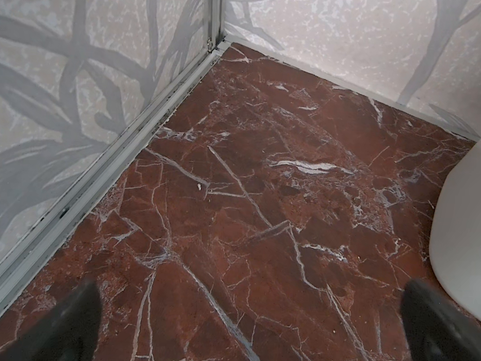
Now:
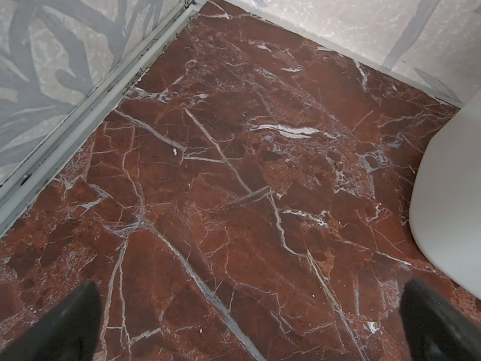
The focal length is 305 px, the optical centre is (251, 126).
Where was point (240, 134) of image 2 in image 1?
[260, 170]
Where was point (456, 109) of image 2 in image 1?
[473, 143]
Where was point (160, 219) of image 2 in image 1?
[185, 252]
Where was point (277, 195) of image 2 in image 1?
[297, 230]
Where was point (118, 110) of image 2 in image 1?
[148, 148]
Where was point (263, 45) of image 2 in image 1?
[280, 85]
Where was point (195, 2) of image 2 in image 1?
[217, 47]
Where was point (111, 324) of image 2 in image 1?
[139, 353]
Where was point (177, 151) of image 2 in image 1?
[201, 186]
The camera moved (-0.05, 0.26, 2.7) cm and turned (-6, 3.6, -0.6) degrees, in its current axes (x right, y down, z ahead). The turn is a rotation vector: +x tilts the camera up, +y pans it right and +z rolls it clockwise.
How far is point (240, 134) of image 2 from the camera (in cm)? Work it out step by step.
In image 1: (260, 170)
Lens distortion: small
With the camera's turn undone = (260, 170) rotated by (6, -3.6, 0.6) degrees = (241, 138)
Shift in y = 138 - 134 = 4 px, too small to triangulate
Depth by eye: about 40.5 cm
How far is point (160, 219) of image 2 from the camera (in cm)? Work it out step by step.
In image 1: (185, 252)
Lens distortion: small, but non-square pixels can throw off triangulation
Depth by eye: about 33.1 cm
